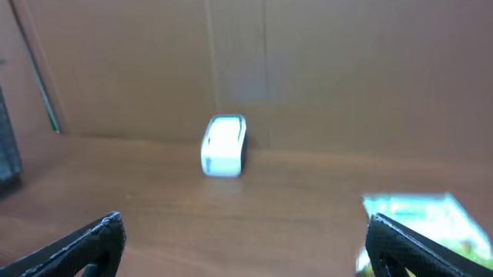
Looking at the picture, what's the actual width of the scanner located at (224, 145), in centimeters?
9.8

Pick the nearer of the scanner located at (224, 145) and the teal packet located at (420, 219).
teal packet

